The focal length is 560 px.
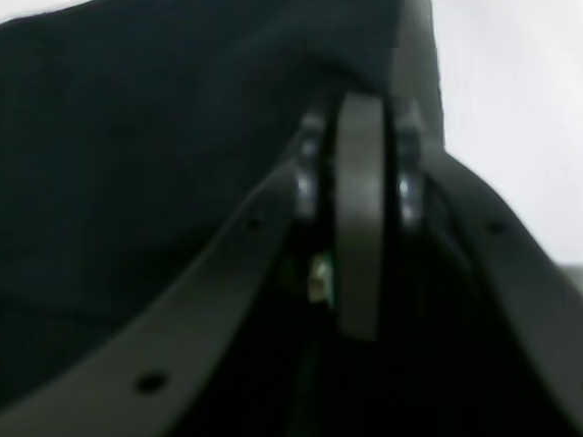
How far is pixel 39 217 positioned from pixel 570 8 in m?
0.17

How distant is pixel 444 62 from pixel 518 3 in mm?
26

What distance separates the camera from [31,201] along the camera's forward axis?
0.19m

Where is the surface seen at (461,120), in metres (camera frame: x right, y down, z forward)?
(0.048, -0.028, 0.151)

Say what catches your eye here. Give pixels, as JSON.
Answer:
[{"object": "black sleeve", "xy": [158, 105]}]

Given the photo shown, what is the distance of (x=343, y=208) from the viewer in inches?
3.71

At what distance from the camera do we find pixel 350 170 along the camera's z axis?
0.311 feet

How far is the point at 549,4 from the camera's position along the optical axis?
0.463 feet

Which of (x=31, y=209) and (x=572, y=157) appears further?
(x=31, y=209)

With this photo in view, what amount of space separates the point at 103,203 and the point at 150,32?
0.177ft

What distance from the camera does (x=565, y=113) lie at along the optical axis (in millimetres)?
140

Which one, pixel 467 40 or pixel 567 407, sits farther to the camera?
pixel 467 40

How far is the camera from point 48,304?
187 mm

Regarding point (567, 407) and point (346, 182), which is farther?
point (346, 182)

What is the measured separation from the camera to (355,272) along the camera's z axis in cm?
9.6

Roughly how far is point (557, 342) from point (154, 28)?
151mm

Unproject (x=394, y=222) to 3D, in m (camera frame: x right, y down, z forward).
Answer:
(0.018, 0.001, 0.096)

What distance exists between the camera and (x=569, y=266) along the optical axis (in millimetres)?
138
